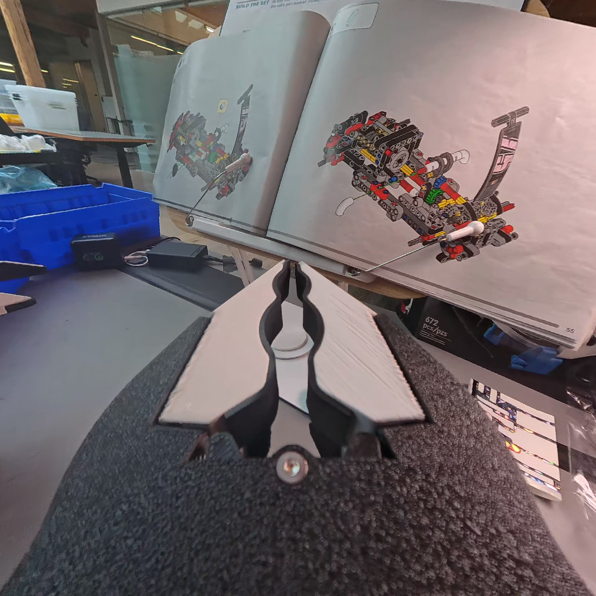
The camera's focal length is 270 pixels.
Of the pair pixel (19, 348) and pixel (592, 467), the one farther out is pixel (19, 348).
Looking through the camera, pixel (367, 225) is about twenty-one centimetres away.
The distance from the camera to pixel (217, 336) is nine centimetres.
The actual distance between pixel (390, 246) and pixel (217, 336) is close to sixteen centimetres.
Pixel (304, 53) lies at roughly twenty-three centimetres from the camera.
